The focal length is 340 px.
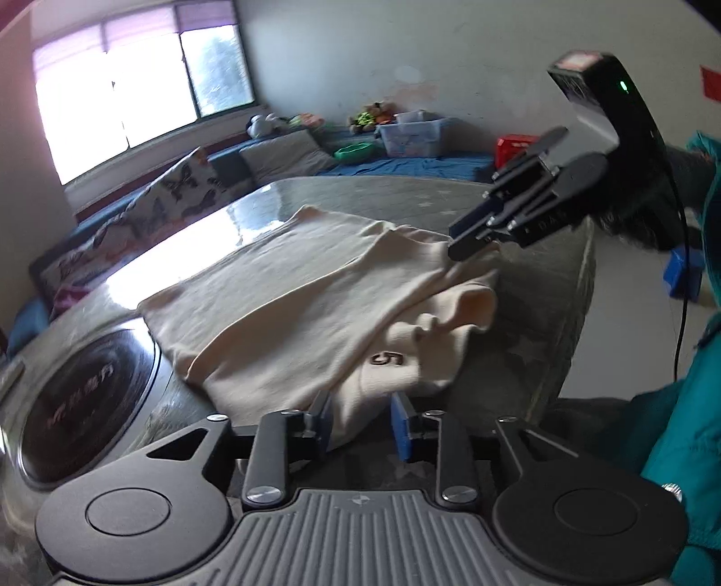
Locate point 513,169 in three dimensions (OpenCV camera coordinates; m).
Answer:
(0.131, -0.129, 0.248)

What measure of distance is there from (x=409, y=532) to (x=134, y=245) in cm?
188.4

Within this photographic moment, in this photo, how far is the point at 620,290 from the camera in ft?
4.10

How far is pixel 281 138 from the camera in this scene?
6.608ft

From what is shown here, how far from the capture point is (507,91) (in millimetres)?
1512

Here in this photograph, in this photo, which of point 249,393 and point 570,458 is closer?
point 570,458

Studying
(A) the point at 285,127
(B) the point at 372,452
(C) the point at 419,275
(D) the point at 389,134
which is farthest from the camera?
(A) the point at 285,127

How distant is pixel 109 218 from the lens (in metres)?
1.38

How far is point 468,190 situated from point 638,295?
4.510 feet

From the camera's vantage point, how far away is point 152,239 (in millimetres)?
1505

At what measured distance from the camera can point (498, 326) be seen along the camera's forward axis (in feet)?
0.72

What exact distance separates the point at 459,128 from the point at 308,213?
6.231 ft

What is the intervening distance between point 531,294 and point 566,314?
0.115 ft

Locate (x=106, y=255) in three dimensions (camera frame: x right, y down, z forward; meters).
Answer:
(-1.296, -0.318, 1.309)

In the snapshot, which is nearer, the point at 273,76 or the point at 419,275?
the point at 419,275

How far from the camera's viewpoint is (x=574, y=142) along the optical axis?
0.19m

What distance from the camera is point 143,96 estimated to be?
180.2 centimetres

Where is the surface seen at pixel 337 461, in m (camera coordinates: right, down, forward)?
(-0.013, 0.074, 0.162)

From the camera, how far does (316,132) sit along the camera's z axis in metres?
2.28

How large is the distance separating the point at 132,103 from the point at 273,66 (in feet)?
4.16

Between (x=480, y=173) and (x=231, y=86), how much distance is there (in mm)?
2450

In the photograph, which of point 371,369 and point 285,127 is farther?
point 285,127

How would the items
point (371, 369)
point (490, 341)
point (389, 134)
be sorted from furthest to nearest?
1. point (389, 134)
2. point (490, 341)
3. point (371, 369)
